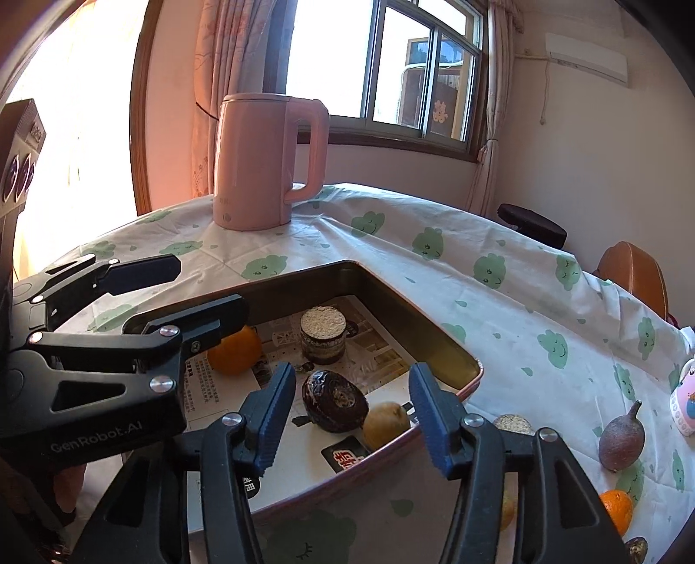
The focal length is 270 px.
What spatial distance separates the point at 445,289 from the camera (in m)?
0.29

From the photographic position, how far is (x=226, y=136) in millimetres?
312

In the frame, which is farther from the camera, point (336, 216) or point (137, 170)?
point (137, 170)

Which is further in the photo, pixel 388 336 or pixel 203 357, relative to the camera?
pixel 388 336

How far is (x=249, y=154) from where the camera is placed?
0.33 m

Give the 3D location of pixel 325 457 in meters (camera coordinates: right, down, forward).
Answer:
(-0.014, 0.091, 0.133)

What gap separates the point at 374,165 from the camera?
4.430ft

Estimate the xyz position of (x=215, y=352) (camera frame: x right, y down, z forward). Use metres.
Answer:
(-0.091, 0.036, 0.161)

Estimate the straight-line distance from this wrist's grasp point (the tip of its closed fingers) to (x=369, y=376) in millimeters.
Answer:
62

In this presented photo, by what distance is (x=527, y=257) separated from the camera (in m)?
0.30

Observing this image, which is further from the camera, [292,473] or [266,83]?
[266,83]

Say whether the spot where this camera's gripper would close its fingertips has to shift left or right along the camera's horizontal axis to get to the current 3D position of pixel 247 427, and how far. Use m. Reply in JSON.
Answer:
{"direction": "left", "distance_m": 0.033}

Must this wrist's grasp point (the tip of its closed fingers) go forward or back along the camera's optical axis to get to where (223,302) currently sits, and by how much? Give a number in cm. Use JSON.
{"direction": "back", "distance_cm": 2.2}

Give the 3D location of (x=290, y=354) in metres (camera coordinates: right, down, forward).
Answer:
(-0.045, 0.042, 0.197)

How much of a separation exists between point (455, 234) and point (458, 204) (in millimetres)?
1983

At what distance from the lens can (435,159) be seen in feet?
5.24

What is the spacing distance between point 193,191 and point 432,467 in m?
1.08

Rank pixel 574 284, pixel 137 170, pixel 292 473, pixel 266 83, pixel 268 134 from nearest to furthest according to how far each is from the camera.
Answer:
pixel 292 473 → pixel 574 284 → pixel 268 134 → pixel 137 170 → pixel 266 83

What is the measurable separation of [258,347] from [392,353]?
0.334 ft

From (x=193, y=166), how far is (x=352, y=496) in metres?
1.07

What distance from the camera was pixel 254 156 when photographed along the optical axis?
32.8 centimetres

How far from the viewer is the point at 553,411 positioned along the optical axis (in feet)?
0.52

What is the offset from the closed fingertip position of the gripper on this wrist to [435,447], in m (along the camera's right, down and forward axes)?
(0.026, 0.010, -0.057)

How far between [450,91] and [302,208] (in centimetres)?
197.7

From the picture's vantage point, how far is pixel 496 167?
1.83 metres

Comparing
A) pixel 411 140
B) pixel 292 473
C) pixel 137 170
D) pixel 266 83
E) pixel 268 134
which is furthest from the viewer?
pixel 411 140

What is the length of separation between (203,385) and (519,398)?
0.793 ft
